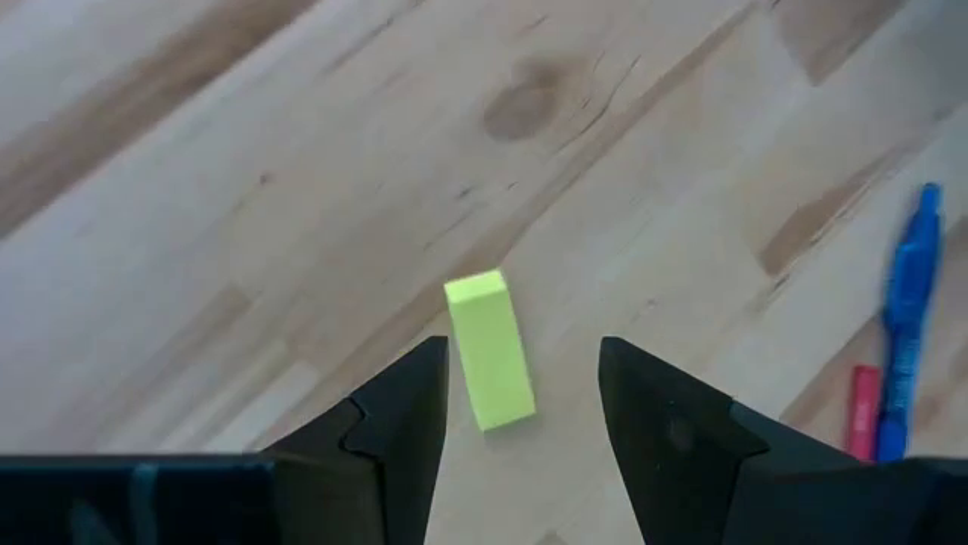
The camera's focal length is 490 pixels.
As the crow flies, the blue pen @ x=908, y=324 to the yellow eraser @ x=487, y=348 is 0.178 m.
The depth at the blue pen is 0.201 m.
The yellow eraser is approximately 0.021 m in width.
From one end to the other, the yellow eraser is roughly 0.050 m.
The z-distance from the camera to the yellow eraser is 0.162 m.
